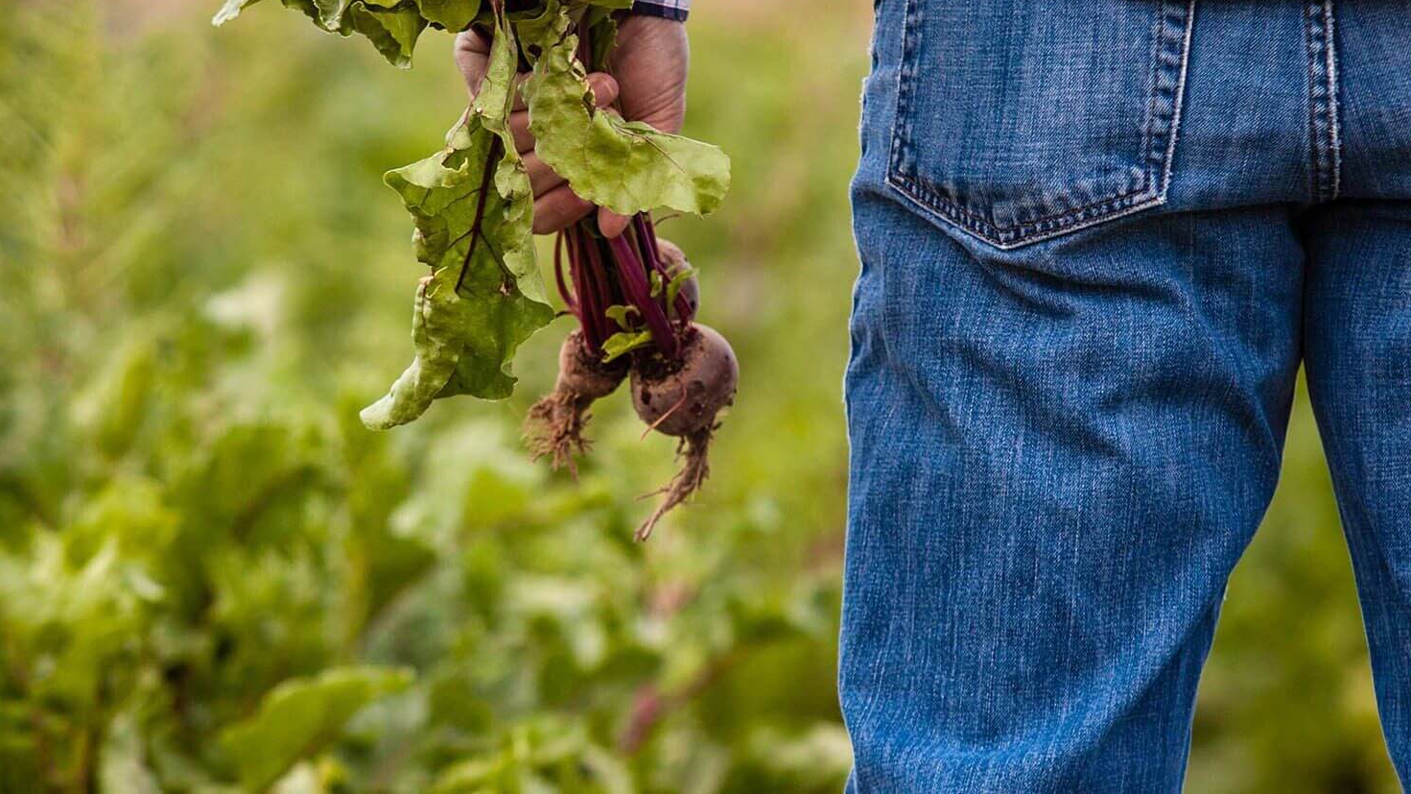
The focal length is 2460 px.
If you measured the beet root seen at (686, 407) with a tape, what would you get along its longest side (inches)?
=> 5.0 inches
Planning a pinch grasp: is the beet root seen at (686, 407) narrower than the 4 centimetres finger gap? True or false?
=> false
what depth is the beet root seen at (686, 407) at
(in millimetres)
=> 1434 millimetres
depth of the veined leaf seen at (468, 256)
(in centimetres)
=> 131.0 centimetres
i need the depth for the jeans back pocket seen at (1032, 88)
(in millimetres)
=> 1243 millimetres
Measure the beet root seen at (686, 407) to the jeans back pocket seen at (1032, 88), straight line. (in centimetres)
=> 31.2 centimetres
